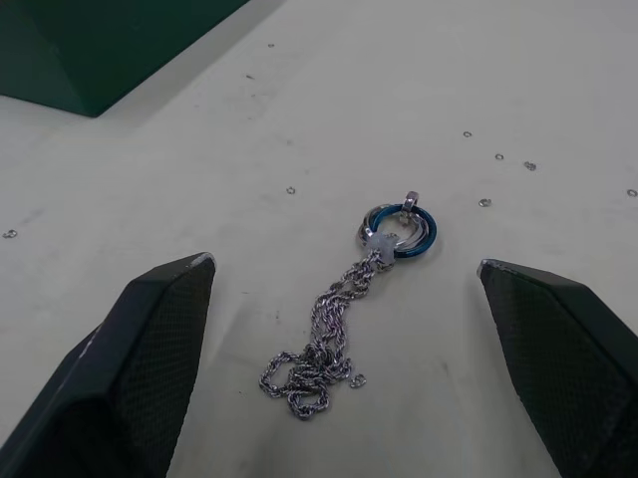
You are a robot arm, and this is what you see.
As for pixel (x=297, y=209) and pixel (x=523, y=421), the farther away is pixel (x=297, y=209).
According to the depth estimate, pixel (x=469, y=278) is 0.11m from the camera.
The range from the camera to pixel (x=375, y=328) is 0.11m.
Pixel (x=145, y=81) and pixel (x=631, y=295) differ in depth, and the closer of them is pixel (x=631, y=295).
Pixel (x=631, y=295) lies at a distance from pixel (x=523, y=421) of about 0.05m.
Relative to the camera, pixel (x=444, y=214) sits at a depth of 0.13m.
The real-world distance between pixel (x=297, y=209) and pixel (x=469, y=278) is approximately 0.06m.
